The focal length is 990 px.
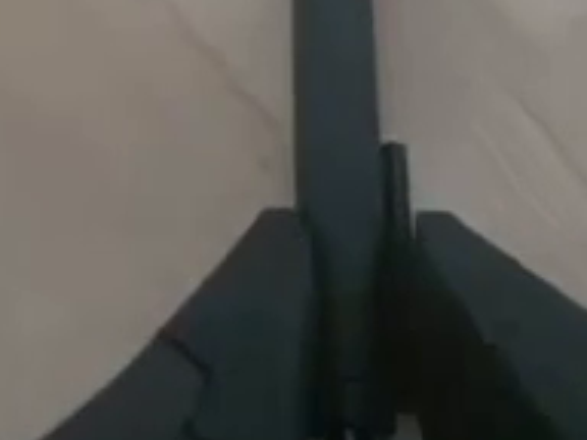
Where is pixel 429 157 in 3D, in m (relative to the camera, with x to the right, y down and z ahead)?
(0.014, -0.007, 0.105)

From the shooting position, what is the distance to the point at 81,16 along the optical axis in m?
0.109

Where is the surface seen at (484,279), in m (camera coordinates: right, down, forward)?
(0.017, 0.005, 0.089)

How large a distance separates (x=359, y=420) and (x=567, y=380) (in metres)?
0.026

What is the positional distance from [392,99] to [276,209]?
1.7 cm

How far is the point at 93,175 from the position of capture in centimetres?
10.3

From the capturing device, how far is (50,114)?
10.5cm

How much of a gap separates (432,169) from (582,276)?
1.8cm

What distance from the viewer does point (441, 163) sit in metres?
0.105

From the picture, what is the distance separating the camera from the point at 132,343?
97 millimetres

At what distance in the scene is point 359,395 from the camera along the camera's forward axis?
94mm

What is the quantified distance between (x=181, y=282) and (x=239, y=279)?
0.013m

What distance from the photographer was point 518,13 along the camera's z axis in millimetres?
111

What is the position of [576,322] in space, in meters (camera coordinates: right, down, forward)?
(0.022, 0.008, 0.080)

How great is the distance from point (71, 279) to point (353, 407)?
0.030 meters

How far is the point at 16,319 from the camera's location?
0.098 metres

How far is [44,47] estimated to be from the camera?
0.107 m
